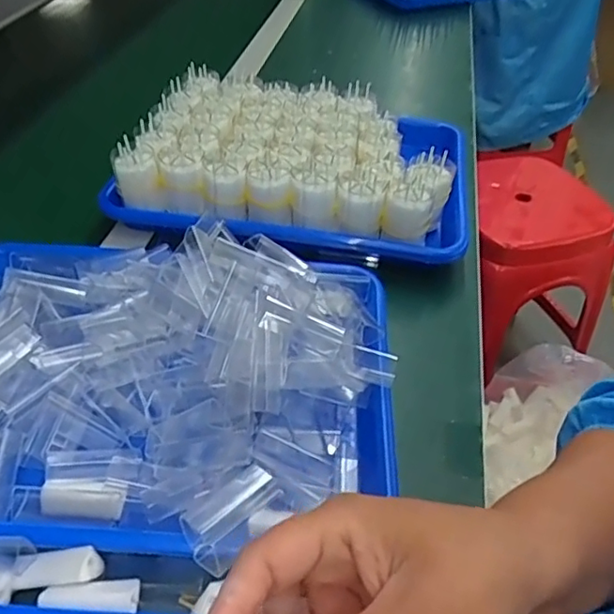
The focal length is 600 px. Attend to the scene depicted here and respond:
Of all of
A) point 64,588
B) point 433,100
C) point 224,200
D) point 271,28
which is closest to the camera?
point 64,588

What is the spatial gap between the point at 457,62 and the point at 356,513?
80.0 cm

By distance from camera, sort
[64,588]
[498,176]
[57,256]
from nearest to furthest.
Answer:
[64,588]
[57,256]
[498,176]

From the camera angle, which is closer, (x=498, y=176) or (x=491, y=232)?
(x=491, y=232)

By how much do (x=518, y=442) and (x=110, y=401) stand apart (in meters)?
0.62

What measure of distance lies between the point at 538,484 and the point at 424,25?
868 mm

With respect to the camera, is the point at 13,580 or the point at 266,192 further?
the point at 266,192

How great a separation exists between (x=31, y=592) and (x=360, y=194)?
355 millimetres

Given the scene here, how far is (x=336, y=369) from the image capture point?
0.40 metres

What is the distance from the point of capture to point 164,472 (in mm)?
357

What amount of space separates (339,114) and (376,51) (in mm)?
388

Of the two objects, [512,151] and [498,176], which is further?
[512,151]

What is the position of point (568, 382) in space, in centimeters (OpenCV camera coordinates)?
(39.3, 11.4, 90.8)

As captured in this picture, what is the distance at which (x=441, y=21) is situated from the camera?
959 millimetres

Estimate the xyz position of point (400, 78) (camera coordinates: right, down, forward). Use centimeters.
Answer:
(13.2, -32.3, 85.3)

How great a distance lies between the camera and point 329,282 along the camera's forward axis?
0.46 meters

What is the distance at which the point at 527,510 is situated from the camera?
0.826 feet

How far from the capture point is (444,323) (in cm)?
51.3

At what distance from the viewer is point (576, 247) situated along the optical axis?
1024 millimetres

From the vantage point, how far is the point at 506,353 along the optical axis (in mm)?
1644

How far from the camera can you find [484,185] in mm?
1126

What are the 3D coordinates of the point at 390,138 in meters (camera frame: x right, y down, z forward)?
(0.077, -0.156, 0.561)

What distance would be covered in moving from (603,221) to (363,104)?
24.32 inches
